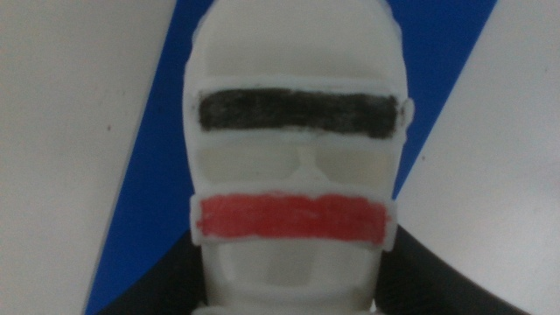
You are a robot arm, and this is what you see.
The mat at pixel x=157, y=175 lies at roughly 14cm from the camera.
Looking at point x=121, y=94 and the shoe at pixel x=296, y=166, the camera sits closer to the shoe at pixel x=296, y=166.
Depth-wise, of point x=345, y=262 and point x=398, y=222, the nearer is point x=345, y=262.
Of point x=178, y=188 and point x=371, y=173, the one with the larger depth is point x=178, y=188.
